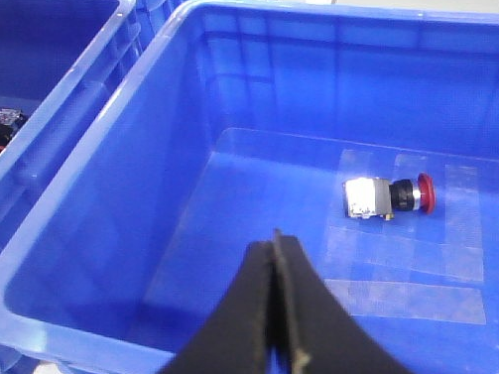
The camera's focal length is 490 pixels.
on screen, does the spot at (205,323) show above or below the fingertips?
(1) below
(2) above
1
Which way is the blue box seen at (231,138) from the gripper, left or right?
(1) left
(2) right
1
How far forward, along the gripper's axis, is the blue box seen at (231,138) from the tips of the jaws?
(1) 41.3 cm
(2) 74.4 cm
1
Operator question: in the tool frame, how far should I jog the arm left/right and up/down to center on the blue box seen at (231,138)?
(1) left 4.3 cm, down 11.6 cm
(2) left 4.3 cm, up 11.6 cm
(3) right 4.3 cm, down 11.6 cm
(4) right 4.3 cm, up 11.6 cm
1
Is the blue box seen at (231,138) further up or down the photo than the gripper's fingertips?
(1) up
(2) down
1
